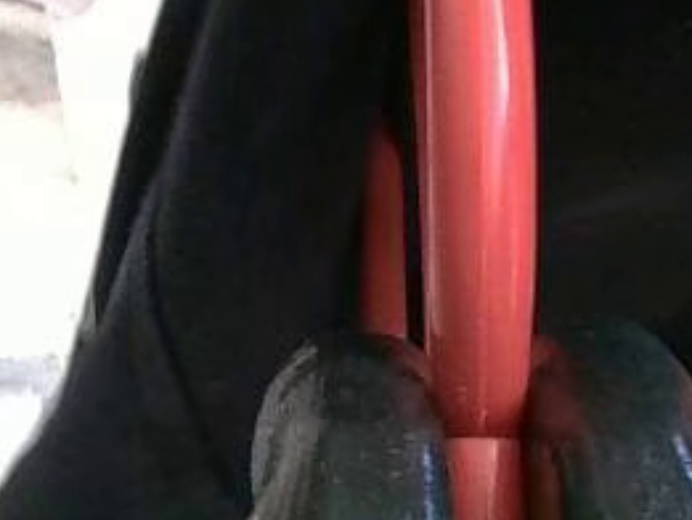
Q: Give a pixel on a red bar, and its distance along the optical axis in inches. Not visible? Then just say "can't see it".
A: <473, 285>, 3.4 inches
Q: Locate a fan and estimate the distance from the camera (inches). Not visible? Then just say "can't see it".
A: can't see it
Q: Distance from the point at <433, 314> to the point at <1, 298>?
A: 34.6 inches
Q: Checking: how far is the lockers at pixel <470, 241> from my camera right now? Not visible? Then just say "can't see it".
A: can't see it
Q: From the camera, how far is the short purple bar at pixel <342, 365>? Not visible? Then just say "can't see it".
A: can't see it
